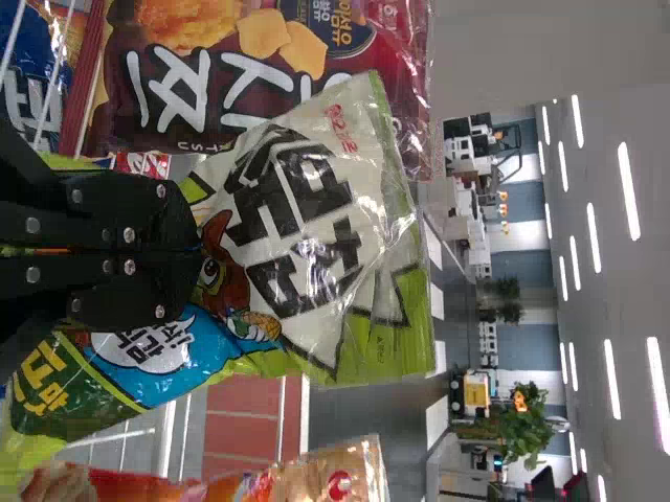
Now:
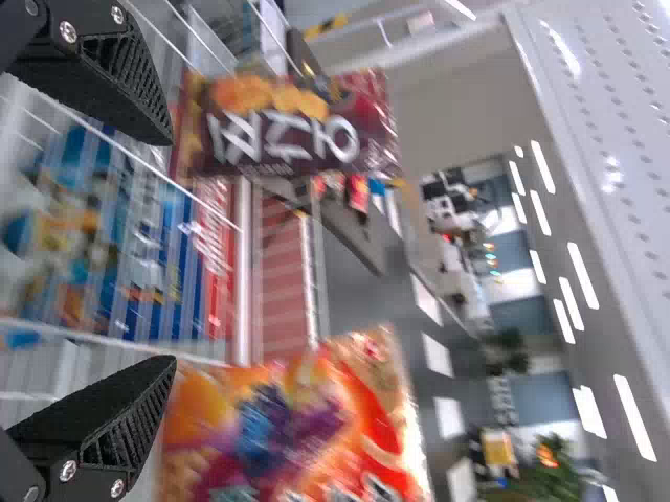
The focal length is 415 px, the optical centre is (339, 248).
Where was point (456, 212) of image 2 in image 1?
[476, 155]
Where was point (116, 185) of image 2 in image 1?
out of view
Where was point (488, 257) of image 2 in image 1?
[499, 205]
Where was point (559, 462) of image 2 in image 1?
[531, 409]
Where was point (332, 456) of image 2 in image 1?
out of view
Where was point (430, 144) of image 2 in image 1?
[462, 82]
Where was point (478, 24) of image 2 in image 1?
out of view
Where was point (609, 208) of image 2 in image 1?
out of view
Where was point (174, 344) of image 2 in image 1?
hidden
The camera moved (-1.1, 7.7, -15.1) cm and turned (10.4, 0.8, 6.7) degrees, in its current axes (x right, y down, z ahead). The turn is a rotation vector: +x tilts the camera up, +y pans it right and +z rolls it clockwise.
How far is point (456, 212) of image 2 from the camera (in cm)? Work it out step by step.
Match in image 1: (476, 155)
Lens distortion: small
Corrected for the turn = (476, 155) rotated by (-10.4, -0.8, -6.7) degrees = (459, 217)
Shift in y = 217 − 212 = 5 px, too small to triangulate
Estimated depth ≈ 758.7 cm
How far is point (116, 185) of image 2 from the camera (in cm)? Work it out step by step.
Match in image 1: out of view, so can't triangulate
Estimated depth ≈ 42.7 cm
